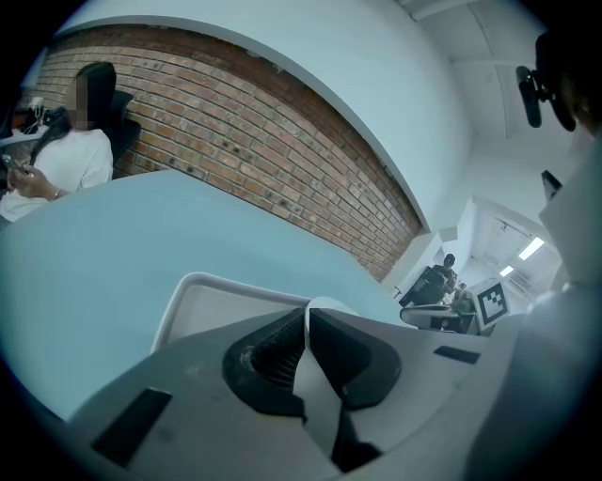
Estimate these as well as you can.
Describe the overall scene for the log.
A wide fisheye view looks past a gripper with dark fingers over a pale blue-looking table with a white tray on it. Behind the table is a brick wall, with a person in a white top seated at the left holding a phone. More people and a black-and-white marker are visible in the room at the right.

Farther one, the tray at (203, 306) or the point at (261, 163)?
The point at (261, 163).

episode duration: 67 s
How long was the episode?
67 s

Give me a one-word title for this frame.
Workspace

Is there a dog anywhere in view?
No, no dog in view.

